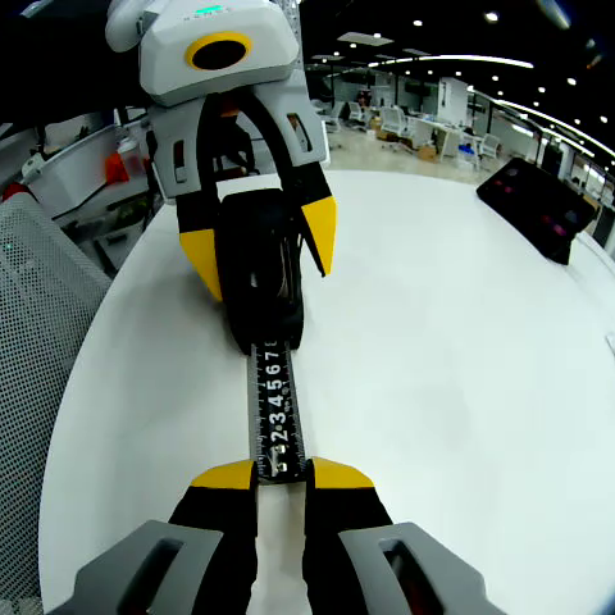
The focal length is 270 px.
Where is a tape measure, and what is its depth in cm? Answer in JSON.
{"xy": [277, 449], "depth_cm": 11.9}
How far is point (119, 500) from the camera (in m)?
0.110
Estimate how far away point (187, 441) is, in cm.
13.5
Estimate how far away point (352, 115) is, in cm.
377.8
